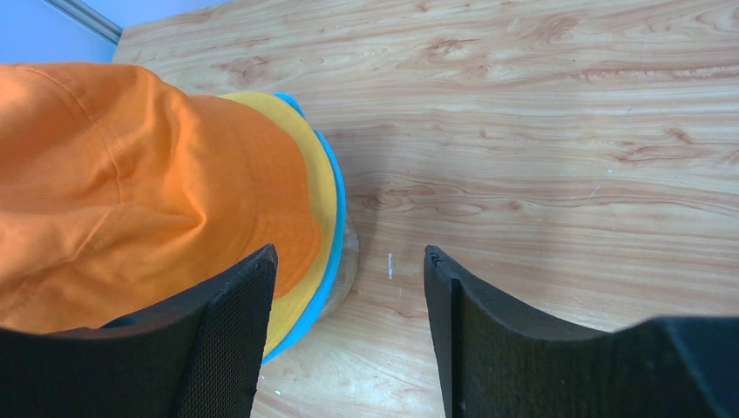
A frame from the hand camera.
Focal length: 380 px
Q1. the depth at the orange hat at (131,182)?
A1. 20.3cm

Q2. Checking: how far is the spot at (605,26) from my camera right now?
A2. 35.9cm

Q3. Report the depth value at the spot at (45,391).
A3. 4.6cm

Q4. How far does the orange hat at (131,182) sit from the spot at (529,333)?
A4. 21.1cm

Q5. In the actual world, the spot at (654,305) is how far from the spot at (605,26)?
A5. 26.1cm

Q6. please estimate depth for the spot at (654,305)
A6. 28.6cm

